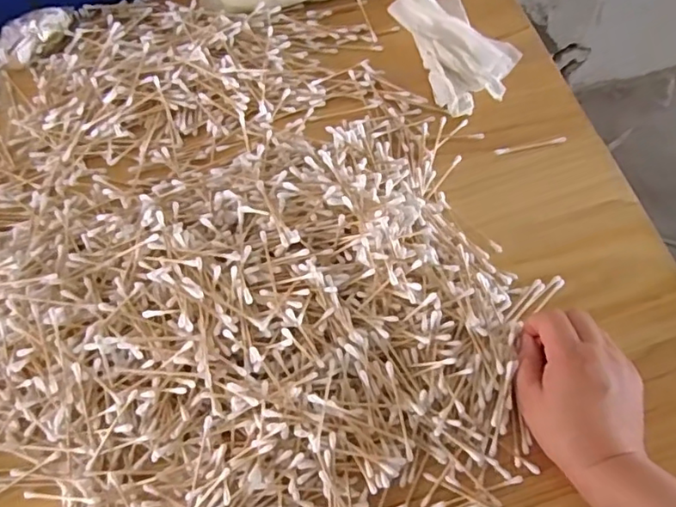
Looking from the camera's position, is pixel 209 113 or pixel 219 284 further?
pixel 209 113

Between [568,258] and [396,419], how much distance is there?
21.8cm

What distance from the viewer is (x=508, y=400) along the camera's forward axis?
0.446 meters

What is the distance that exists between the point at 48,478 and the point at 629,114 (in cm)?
118.3

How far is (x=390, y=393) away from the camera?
444 millimetres

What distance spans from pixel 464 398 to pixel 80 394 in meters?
0.299

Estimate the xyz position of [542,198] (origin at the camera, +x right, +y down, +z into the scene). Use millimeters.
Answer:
(194, -52, 542)

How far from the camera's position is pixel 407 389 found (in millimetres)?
442

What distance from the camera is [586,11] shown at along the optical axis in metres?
1.021

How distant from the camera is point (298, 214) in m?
0.479

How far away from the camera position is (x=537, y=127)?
1.864ft

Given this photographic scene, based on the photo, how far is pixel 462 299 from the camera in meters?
0.468

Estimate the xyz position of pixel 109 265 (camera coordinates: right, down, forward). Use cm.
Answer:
(-18.5, 1.0, 46.3)

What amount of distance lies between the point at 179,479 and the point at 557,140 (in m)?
0.455

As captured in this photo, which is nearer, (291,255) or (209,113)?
(291,255)

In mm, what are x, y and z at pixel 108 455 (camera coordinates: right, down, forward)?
(-177, 156, 439)

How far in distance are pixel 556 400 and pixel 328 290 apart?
185mm

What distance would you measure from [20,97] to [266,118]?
0.867 ft

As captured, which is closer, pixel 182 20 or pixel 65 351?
pixel 65 351

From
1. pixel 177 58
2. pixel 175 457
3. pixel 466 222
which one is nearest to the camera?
pixel 175 457

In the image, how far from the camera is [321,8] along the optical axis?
63.7 cm

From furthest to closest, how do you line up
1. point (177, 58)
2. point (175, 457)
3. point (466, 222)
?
point (177, 58) > point (466, 222) > point (175, 457)

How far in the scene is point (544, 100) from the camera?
579mm
